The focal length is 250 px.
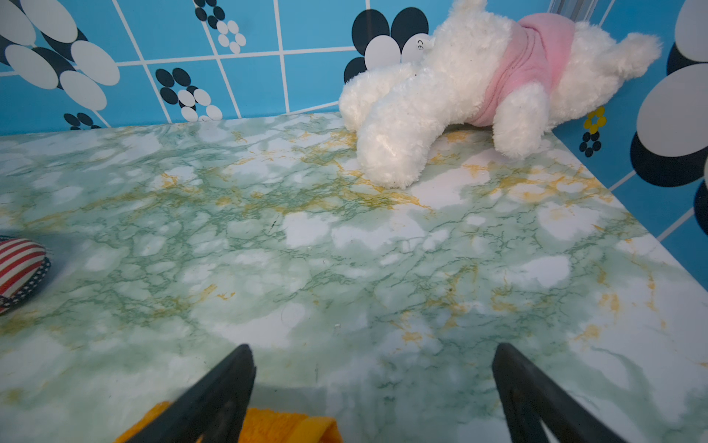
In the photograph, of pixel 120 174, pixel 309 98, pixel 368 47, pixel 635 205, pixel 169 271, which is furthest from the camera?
pixel 309 98

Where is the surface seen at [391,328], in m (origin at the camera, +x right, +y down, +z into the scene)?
(0.017, 0.074, 0.177)

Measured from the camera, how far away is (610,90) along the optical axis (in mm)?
268

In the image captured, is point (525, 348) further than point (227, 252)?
No

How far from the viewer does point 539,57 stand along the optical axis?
248 millimetres

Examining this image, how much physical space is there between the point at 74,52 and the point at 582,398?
67.0cm

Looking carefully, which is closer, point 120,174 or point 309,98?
point 120,174

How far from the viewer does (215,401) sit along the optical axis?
7.1 centimetres

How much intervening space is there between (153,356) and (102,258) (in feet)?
0.396

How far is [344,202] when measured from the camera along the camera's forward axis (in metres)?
0.261

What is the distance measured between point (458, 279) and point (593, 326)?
92 mm

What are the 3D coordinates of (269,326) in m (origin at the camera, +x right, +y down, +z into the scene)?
(-0.072, 0.075, 0.181)

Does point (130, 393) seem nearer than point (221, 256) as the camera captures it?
Yes

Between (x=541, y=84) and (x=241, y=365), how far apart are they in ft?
1.037

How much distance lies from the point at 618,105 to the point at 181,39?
0.581m

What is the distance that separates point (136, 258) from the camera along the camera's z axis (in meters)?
0.223

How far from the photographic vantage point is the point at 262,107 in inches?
16.56

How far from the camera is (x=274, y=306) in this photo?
0.190 metres

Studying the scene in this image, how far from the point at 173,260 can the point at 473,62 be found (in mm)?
330

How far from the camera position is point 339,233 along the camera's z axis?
0.234 meters

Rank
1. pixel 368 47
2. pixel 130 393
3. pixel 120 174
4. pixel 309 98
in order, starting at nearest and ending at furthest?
pixel 130 393
pixel 120 174
pixel 368 47
pixel 309 98

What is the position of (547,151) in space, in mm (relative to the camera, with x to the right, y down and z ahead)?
(227, -78, 314)

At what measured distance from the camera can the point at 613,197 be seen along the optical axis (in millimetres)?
260
